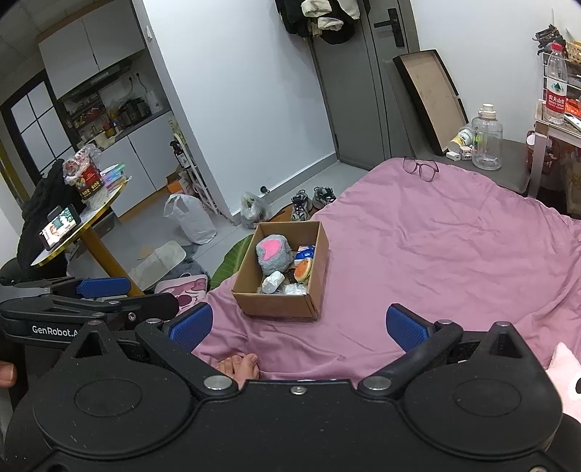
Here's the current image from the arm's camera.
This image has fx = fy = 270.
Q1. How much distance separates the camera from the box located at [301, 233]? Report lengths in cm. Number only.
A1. 63.7

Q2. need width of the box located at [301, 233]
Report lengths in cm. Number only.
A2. 17.7

